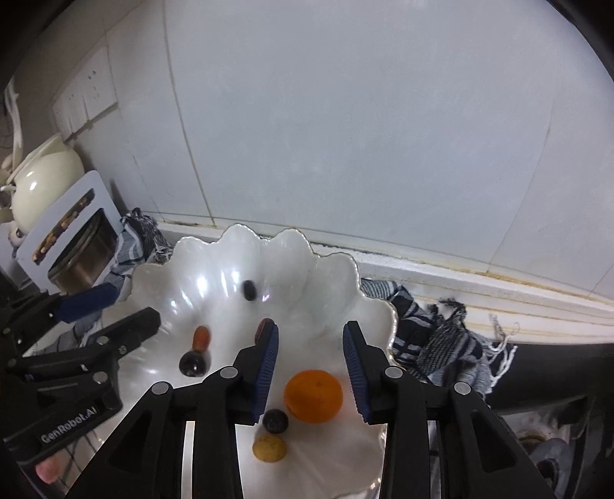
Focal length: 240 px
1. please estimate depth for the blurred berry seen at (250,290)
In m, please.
Approximately 0.247 meters.
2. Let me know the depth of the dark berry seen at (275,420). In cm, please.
Approximately 16.1 centimeters.
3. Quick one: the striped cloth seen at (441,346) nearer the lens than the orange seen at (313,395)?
No.
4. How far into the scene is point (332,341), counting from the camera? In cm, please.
Approximately 21.3 centimeters.
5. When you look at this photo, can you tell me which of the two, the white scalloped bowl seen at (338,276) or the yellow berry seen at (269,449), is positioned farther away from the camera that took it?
The white scalloped bowl.
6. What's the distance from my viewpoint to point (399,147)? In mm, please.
Approximately 159 millimeters.
